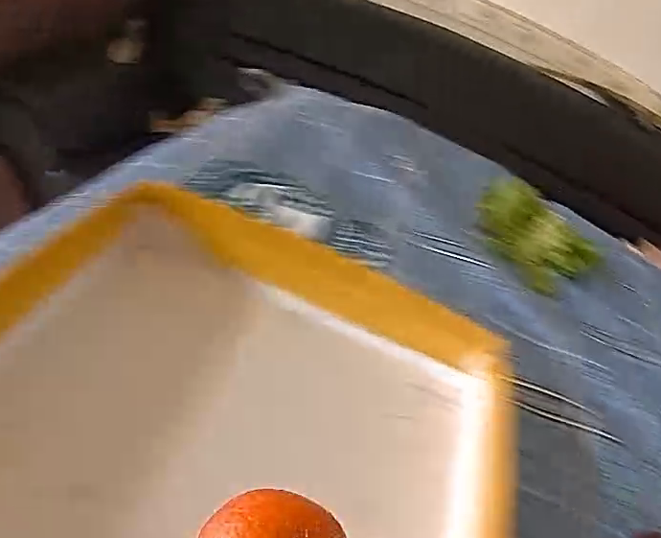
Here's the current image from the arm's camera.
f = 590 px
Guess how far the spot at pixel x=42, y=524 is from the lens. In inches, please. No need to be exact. approximately 7 in
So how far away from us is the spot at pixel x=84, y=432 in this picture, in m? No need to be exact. approximately 0.22 m
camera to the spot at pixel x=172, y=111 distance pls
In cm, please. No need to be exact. approximately 152 cm
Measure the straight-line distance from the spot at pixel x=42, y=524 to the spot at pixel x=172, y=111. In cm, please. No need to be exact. approximately 147 cm
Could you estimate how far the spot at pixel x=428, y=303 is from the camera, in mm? approximately 332 mm
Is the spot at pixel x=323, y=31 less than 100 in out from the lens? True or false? true
